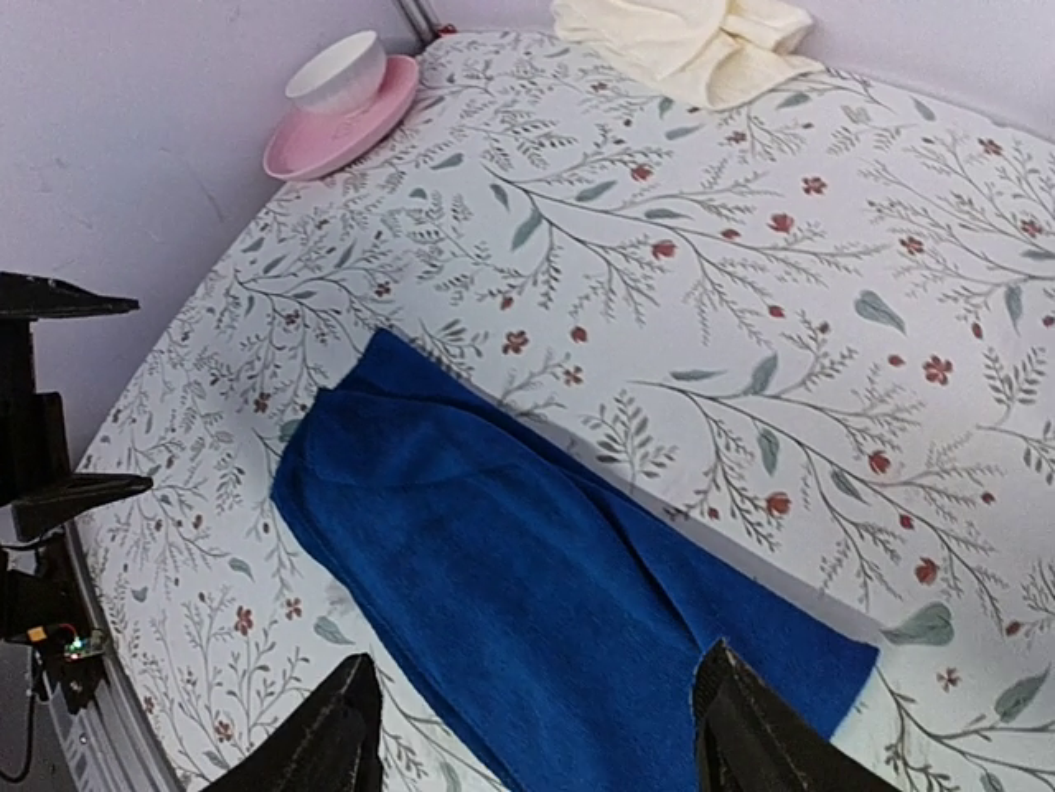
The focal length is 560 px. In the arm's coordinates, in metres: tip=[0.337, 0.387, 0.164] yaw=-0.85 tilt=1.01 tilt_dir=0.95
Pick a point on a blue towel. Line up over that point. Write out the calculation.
Blue towel: at (548, 614)
Going straight down, the gripper lands at: (659, 678)
Gap right in the image ≈ -0.047 m
Gap up in the image ≈ 0.032 m
Image right, in the arm's axes = (cos(yaw), sin(yaw)) = (cos(-0.85), sin(-0.85)) = (0.660, -0.751)
Image up, in the arm's axes = (-sin(yaw), cos(yaw)) = (0.751, 0.660)
Move = gap right · image right + gap up · image up = -0.047 · (0.660, -0.751) + 0.032 · (0.751, 0.660) = (-0.007, 0.056) m
Goal = tip + move = (0.337, 0.387) + (-0.007, 0.056) = (0.330, 0.443) m
Distance to move = √((-0.007)² + 0.056²) = 0.056 m
Lined up before the move (within 0.02 m)? 0.056 ≥ 0.02, so no
